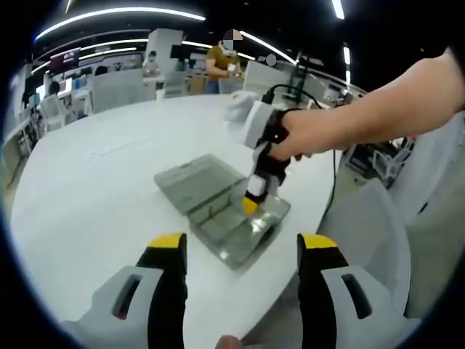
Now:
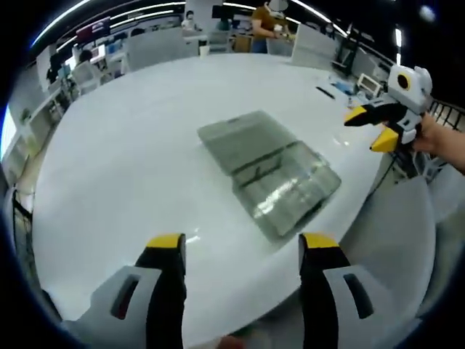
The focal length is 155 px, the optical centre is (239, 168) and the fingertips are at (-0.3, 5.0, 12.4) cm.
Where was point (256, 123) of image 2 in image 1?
[206, 166]
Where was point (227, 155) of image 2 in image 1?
[181, 198]
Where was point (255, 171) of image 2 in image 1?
[208, 210]
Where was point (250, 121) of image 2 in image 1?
[201, 165]
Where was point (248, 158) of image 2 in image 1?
[201, 198]
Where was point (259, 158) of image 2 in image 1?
[211, 197]
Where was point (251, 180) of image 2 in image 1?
[206, 219]
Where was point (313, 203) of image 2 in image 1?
[265, 229]
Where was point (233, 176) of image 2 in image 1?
[189, 216]
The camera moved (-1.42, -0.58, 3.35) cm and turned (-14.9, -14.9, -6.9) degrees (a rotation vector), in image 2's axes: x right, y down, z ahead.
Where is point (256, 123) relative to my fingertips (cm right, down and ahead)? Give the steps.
Same point in image 1: (206, 166)
Lens distortion: small
Without the rotation = (206, 166) rotated by (14.9, 14.9, 6.9) degrees = (249, 123)
Disparity in x = 249 − 256 = -7 px, too small to triangulate
Depth by eye ≈ 33.6 cm
Right of the camera ≈ 3.9 cm
Down from the camera ≈ -10.2 cm
Offset = (right, down, depth) − fingertips = (3.9, -10.2, 33.6) − (-0.3, 5.0, 12.4) = (4.2, -15.2, 21.2) cm
Would the fingertips close on that exact spot? no
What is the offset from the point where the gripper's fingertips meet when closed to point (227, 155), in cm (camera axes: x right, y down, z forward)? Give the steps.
Same point in image 1: (181, 198)
Lens distortion: small
Without the rotation = (181, 198) rotated by (14.9, 14.9, 6.9) degrees = (224, 152)
Disparity in x = 224 − 227 = -3 px, too small to triangulate
Depth by eye ≈ 26.0 cm
Right of the camera = (x − centre x) × depth / focal length = (227 − 239) × 26.0 / 155 = -2.0 cm
Down from the camera = (y − centre y) × depth / focal length = (155 − 168) × 26.0 / 155 = -2.2 cm
Offset = (right, down, depth) − fingertips = (-2.0, -2.2, 26.0) − (-0.3, 5.0, 12.4) = (-1.7, -7.2, 13.6) cm
Would the fingertips close on that exact spot? no
